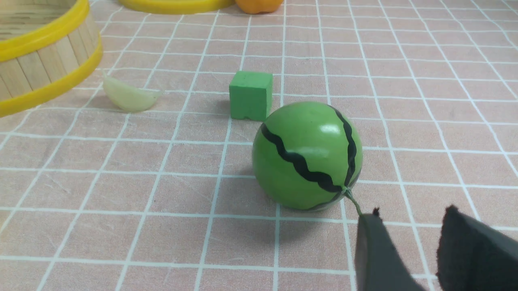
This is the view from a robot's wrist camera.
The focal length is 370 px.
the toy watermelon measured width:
7.2 cm
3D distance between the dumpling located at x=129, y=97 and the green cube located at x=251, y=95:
12.0 cm
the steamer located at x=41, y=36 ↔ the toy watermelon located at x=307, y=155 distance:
28.1 cm
